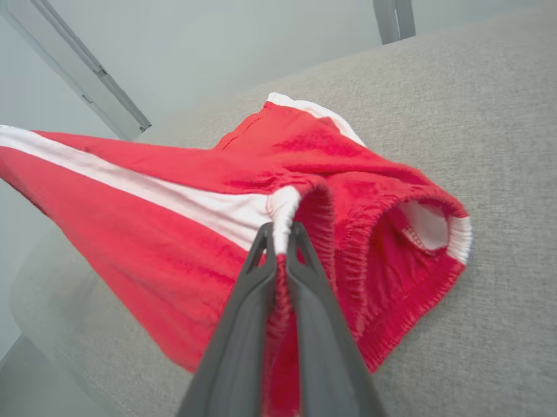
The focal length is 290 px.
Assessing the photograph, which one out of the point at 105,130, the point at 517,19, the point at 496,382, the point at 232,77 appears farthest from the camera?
the point at 105,130

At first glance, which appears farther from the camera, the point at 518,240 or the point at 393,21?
the point at 393,21

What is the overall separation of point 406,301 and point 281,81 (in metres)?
0.386

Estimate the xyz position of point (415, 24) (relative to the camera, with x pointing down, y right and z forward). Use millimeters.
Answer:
(-396, 294, 603)

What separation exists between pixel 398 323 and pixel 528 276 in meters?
0.064

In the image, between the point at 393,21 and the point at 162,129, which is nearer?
the point at 162,129

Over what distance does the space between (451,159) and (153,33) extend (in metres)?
0.964

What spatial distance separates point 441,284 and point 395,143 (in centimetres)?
11.8

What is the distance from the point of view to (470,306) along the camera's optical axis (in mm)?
138

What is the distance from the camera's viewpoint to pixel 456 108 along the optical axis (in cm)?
21.7

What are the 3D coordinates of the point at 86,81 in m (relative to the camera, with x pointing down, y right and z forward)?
(-0.485, -0.731, 1.047)

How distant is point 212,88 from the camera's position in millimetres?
924

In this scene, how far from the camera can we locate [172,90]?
3.286 ft

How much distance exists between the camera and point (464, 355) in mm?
128

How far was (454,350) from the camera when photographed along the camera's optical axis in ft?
0.430

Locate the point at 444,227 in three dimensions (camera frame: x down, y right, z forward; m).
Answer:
(0.009, 0.083, 0.143)

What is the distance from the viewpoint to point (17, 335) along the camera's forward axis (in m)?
1.018

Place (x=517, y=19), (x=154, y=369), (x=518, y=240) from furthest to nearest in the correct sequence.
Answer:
(x=517, y=19), (x=154, y=369), (x=518, y=240)

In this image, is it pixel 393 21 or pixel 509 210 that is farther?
pixel 393 21

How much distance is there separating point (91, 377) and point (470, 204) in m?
0.323

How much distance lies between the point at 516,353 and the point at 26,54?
137.1 centimetres

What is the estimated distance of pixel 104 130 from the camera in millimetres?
1105

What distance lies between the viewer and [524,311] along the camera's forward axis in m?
0.126
